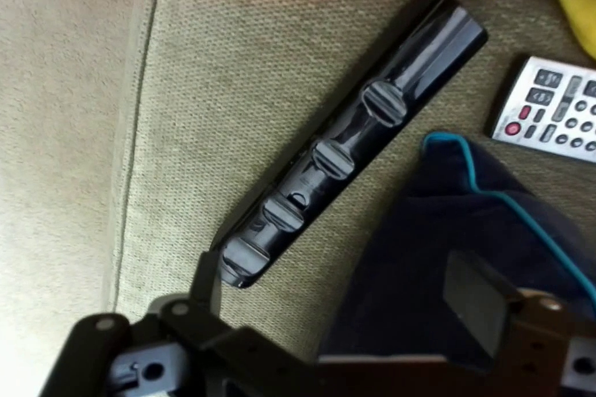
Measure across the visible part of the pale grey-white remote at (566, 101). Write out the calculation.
True size ≈ 5.2 cm
Opposite edges: (554, 154), (575, 65)
Apparent size = √((575 - 554)² + (154 - 65)²) = 91 px
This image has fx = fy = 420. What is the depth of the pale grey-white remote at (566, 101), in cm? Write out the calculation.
Distance = focal length × true size / apparent size = 420 × 5.2 / 91 = 24.0 cm
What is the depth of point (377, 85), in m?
0.247
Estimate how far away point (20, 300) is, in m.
1.045
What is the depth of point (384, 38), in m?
0.253
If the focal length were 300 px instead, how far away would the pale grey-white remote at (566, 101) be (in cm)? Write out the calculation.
Distance = focal length × true size / apparent size = 300 × 5.2 / 91 = 17.1 cm
